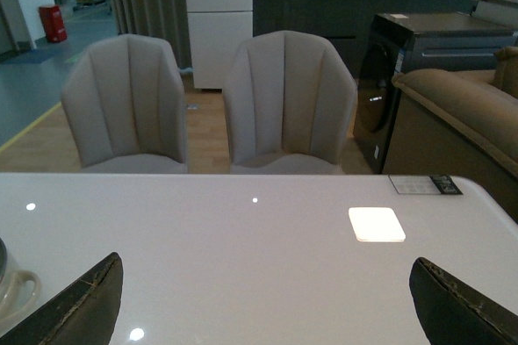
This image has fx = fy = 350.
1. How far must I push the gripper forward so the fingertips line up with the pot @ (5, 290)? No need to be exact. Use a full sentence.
The remaining forward travel before the fingers are even with the pot is 0.19 metres.
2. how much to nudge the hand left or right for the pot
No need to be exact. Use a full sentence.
The side-to-side move that centers the gripper on the pot is 0.26 metres to the left.
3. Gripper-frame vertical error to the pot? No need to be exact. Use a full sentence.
In the wrist camera image, the vertical offset of the pot from the gripper's pointing line is 0.21 metres down.
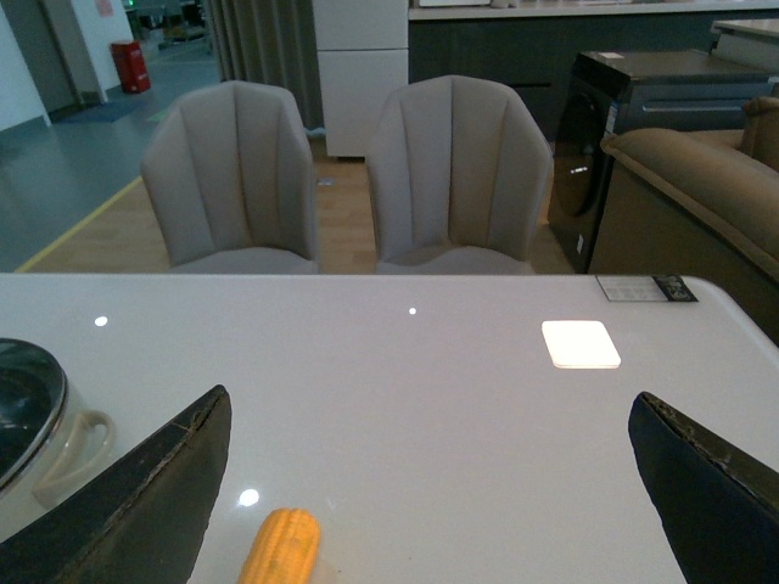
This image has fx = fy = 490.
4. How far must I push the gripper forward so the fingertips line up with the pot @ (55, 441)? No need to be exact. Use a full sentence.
The remaining forward travel before the fingers are even with the pot is 0.19 metres.
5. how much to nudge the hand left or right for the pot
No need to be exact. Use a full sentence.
The side-to-side move that centers the gripper on the pot is 0.27 metres to the left.
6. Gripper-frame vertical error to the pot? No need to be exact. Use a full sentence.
In the wrist camera image, the vertical offset of the pot from the gripper's pointing line is 0.21 metres down.
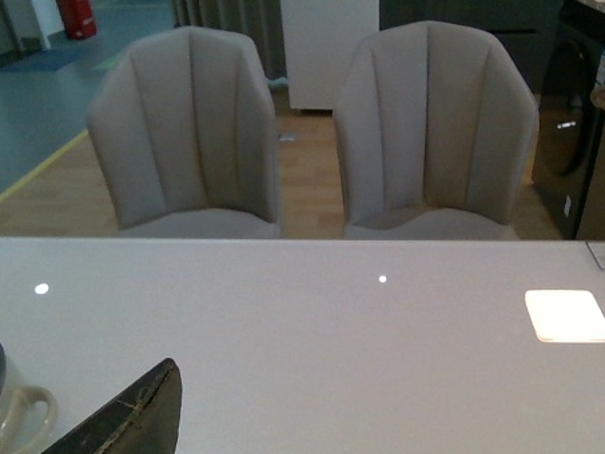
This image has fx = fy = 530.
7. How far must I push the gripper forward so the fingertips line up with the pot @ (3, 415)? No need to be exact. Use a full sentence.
The remaining forward travel before the fingers are even with the pot is 0.19 metres.
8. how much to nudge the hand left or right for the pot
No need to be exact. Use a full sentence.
The side-to-side move that centers the gripper on the pot is 0.26 metres to the left.
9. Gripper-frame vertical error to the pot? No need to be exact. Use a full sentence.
In the wrist camera image, the vertical offset of the pot from the gripper's pointing line is 0.21 metres down.
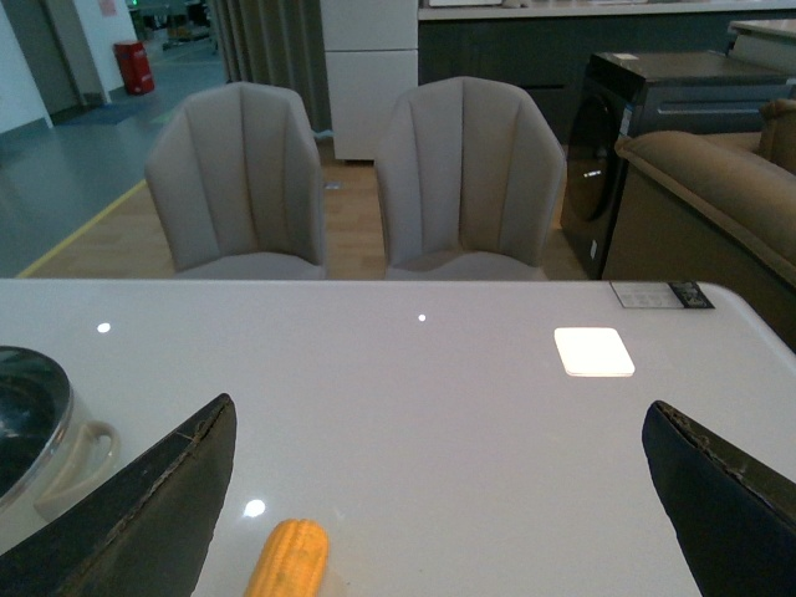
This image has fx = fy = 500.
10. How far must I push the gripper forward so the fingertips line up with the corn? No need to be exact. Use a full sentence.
The remaining forward travel before the fingers are even with the corn is 0.14 metres.
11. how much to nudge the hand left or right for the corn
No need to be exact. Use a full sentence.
The side-to-side move that centers the gripper on the corn is 0.09 metres to the left.
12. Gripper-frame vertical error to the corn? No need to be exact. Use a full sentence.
In the wrist camera image, the vertical offset of the corn from the gripper's pointing line is 0.28 metres down.
